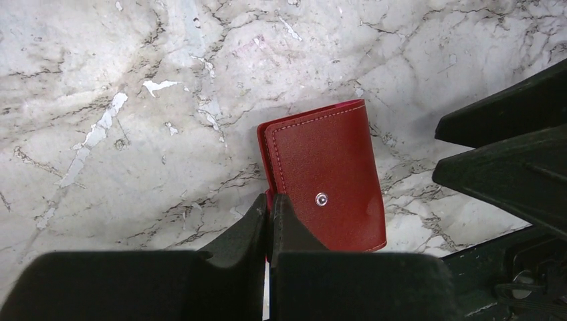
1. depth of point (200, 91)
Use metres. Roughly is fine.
about 0.17 m
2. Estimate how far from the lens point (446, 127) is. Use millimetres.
about 176 mm
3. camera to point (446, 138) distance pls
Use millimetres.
about 179 mm
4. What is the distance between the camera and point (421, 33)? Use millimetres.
about 207 mm
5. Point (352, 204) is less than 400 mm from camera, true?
yep
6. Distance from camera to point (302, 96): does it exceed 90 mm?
yep
